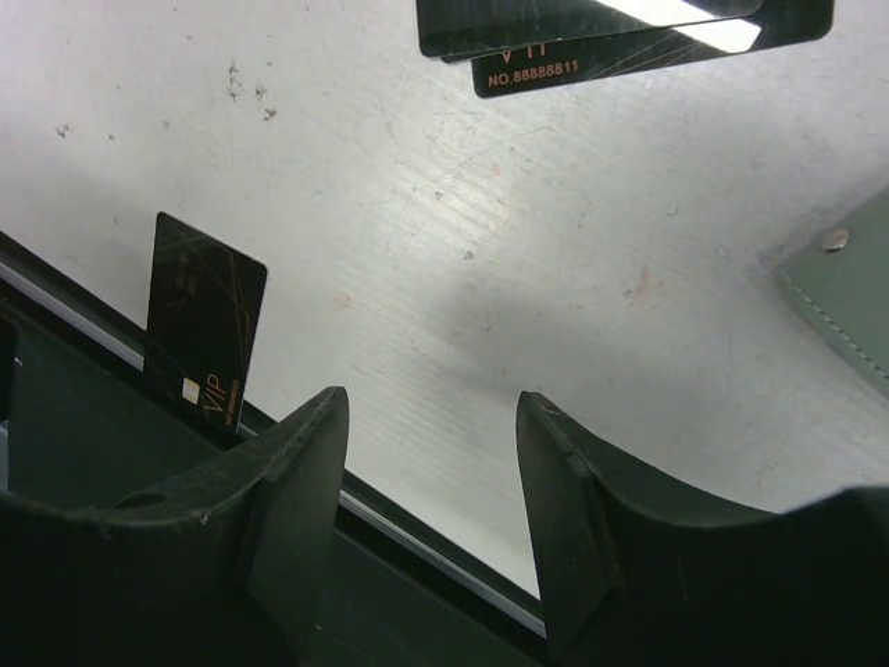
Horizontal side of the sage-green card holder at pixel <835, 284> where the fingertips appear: left
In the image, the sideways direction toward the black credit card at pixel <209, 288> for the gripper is left.
